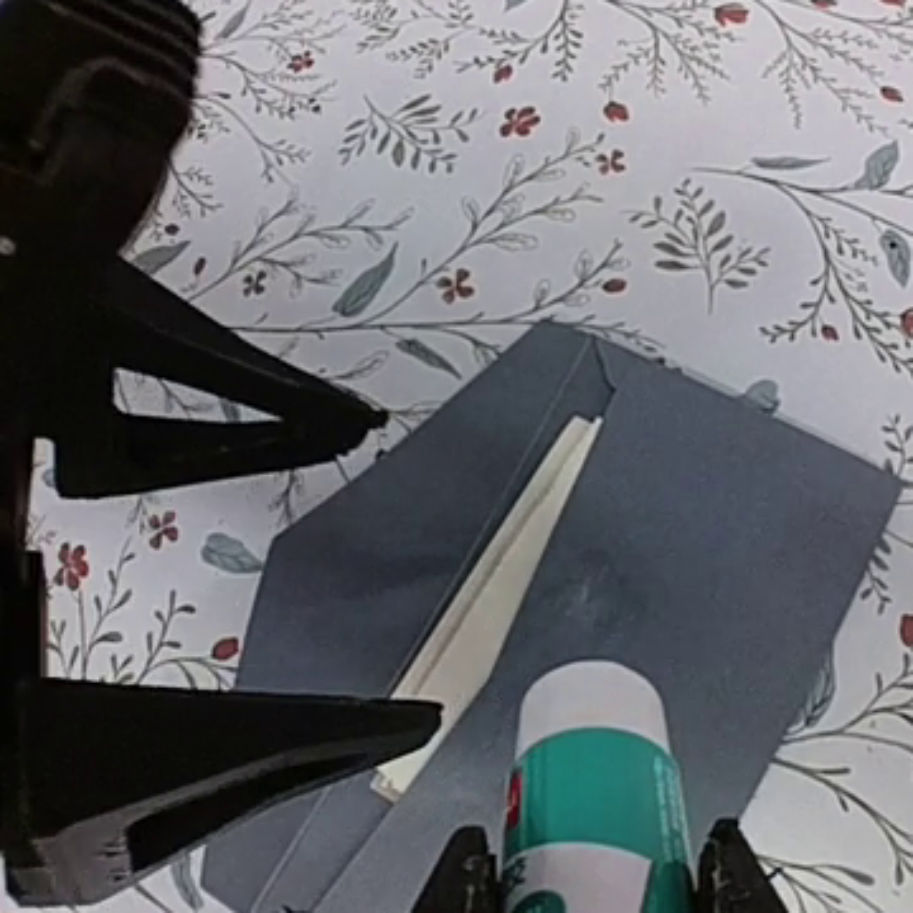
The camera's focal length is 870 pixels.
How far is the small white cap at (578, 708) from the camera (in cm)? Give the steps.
Actual size: about 1.9 cm
Edges: (520, 712), (659, 703)
Apparent size = sqrt((659 - 520)^2 + (712 - 703)^2) = 139 px
Distance = focal length * actual size / apparent size = 870 * 1.9 / 139 = 11.9 cm
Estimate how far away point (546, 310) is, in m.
0.298
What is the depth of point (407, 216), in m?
0.325
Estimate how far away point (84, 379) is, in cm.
16.0
